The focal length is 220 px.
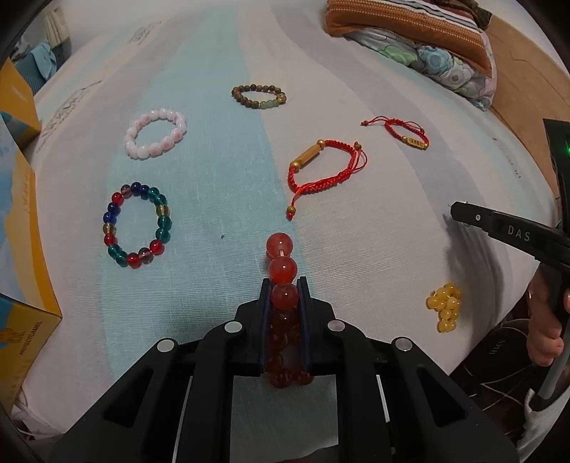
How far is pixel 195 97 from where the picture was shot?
20.9cm

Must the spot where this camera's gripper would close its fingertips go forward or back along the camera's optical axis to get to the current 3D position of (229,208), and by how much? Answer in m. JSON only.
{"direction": "forward", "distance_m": 0.019}

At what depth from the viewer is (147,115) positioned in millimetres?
176

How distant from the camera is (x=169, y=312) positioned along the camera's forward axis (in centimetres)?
11.5

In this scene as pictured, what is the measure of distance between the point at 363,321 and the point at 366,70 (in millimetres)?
497

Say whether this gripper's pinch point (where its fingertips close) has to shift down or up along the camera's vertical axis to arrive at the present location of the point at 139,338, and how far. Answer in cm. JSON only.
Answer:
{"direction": "down", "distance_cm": 3.0}

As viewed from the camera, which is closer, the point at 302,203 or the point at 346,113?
the point at 302,203

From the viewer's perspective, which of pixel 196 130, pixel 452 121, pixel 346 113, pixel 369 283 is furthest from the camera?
pixel 452 121

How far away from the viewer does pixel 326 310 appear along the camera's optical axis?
89mm

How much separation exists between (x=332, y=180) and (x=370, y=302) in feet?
0.312

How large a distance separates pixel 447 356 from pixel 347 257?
0.127 m

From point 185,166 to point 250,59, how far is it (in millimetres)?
293

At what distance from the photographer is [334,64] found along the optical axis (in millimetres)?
339

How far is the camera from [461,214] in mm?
159

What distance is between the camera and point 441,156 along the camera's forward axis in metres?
0.233

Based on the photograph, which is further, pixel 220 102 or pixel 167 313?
pixel 220 102

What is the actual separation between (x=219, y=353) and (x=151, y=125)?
8.93 inches

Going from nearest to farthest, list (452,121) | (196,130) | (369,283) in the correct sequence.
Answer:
1. (369,283)
2. (196,130)
3. (452,121)

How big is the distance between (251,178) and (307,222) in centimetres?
5.4

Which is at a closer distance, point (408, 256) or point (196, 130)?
point (408, 256)

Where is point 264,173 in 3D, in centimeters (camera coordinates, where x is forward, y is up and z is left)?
(16.5, 4.7, 1.5)

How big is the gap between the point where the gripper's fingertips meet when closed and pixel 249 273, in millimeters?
23

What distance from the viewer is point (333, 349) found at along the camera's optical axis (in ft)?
0.224

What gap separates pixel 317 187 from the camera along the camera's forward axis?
160 millimetres

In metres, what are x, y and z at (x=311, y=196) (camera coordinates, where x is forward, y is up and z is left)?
(0.162, 0.029, -0.021)

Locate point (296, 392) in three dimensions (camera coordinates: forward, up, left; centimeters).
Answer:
(10.5, -9.4, -0.8)

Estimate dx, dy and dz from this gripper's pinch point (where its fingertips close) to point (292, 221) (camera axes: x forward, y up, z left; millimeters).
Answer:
(21, 44, -6)
